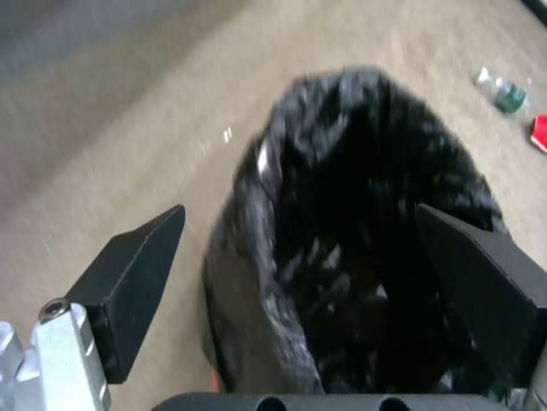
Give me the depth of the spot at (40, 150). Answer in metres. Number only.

0.411

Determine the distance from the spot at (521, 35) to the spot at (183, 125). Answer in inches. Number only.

59.8

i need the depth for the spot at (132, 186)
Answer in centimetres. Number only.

43.6

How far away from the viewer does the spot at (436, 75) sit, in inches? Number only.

34.3

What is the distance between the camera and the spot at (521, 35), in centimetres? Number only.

122.4

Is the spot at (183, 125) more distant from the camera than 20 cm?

Yes.

